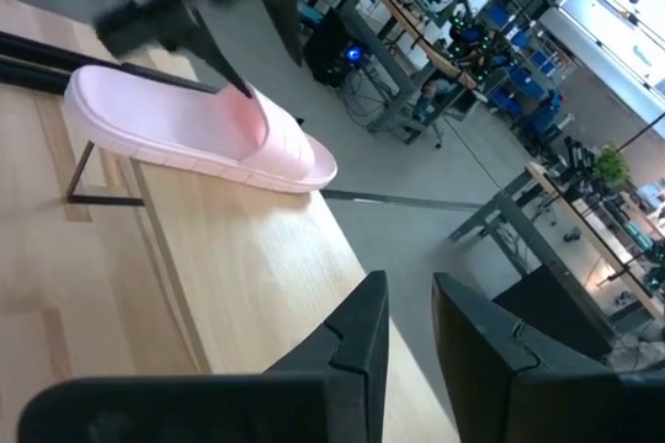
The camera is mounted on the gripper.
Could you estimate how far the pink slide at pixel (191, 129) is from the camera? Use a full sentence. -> Seen from the camera, the pink slide at pixel (191, 129) lies at a depth of 13.6 inches.
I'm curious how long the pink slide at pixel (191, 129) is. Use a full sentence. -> The longest measurement of the pink slide at pixel (191, 129) is around 9.5 inches.
